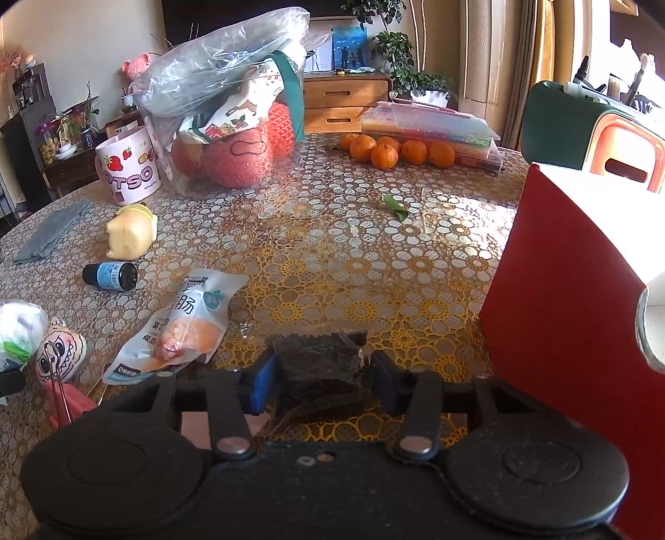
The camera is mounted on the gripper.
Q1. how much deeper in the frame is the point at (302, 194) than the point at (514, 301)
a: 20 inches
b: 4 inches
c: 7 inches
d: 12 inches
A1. c: 7 inches

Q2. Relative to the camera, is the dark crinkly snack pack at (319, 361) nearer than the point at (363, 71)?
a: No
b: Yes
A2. b: Yes

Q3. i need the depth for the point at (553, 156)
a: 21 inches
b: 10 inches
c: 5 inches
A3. b: 10 inches

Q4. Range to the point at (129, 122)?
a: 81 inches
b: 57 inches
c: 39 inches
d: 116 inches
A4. b: 57 inches

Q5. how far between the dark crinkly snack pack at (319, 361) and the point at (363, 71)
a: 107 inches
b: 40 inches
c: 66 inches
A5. c: 66 inches

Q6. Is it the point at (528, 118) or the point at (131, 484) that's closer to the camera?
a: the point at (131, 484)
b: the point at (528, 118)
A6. a: the point at (131, 484)

